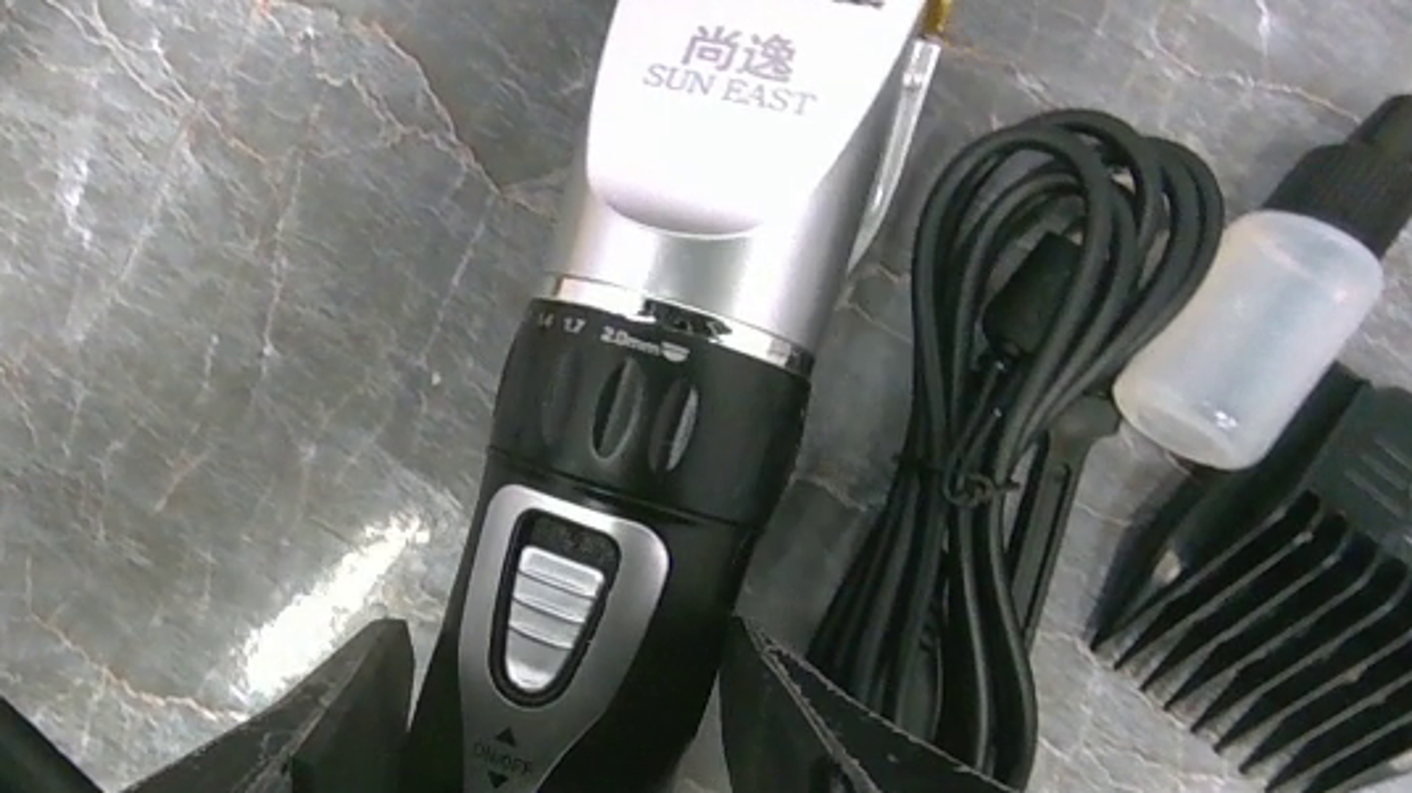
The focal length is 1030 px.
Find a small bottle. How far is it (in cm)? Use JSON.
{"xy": [1221, 383], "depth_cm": 13.5}
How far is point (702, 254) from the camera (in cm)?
12.3
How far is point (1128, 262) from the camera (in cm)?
13.5
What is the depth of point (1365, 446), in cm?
14.1
